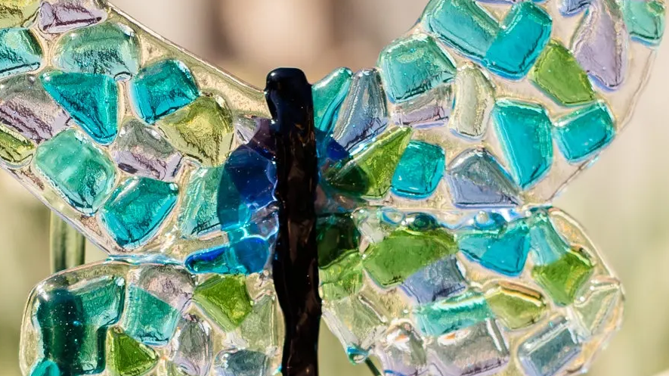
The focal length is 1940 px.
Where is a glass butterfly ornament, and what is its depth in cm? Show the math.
Position in the image: (378, 200)
Opposite edges: (66, 217), (616, 132)
Size in the image = sqrt((616 - 66)**2 + (217 - 132)**2) = 557 px
Physical size ~ 10.2 cm
Depth = focal length * physical size / size in the image = 1940 * 10.2 / 557 = 35.5 cm
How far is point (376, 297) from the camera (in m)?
0.364
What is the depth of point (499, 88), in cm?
35.6
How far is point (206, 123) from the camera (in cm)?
34.7
